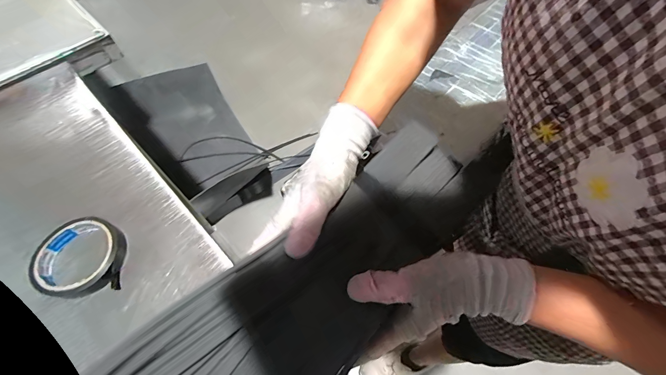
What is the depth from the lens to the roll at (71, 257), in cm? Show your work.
Edge pixels: (31, 257), (126, 257)
Real size across the view ≈ 11.1 cm
Apparent size = 126 - 31 = 95 px
Focal length ≈ 310 px
Depth = focal length * real size / apparent size = 310 * 11.1 / 95 = 36.2 cm
